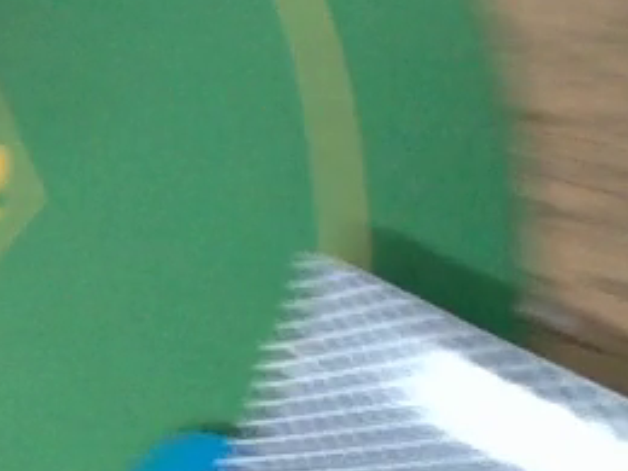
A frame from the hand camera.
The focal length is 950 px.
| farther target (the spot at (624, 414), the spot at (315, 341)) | The spot at (315, 341) |
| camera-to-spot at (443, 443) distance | 17 centimeters |
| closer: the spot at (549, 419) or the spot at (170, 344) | The spot at (549, 419) |
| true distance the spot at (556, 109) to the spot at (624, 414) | 6 centimeters |
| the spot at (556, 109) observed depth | 18 centimeters |
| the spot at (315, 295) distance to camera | 19 centimeters |
